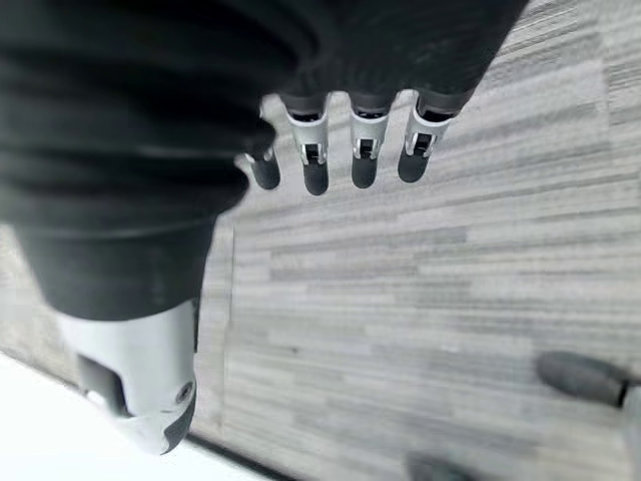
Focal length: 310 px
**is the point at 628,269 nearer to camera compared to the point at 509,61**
Yes

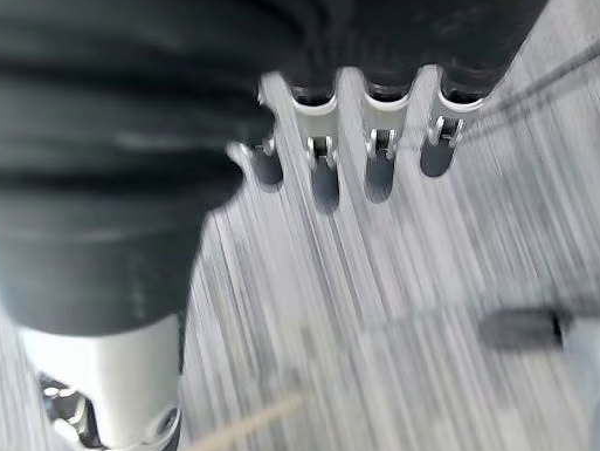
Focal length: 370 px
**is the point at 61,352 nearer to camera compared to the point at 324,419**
Yes

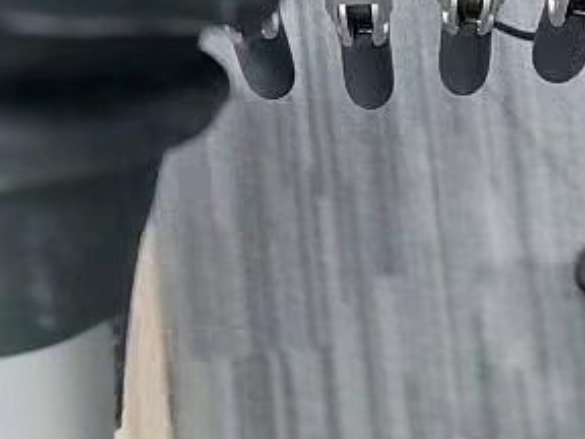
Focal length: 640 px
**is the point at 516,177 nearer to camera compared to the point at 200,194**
Yes

